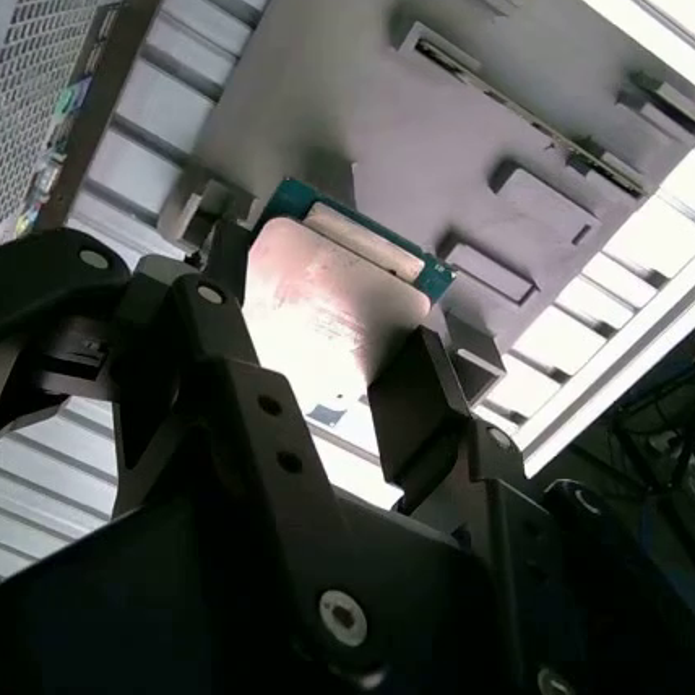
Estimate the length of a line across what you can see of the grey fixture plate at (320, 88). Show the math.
True size ≈ 21.4 cm
Edges: (269, 7), (621, 221)
Size in the image = sqrt((621 - 269)^2 + (221 - 7)^2) = 412 px
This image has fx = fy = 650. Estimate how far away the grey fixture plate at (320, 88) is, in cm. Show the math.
Depth = focal length * true size / size in the image = 650 * 21.4 / 412 = 33.8 cm
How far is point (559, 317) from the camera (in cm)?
38.4
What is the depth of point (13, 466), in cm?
46.7
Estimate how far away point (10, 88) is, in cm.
21.2
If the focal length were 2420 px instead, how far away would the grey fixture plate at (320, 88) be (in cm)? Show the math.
Depth = focal length * true size / size in the image = 2420 * 21.4 / 412 = 125.7 cm
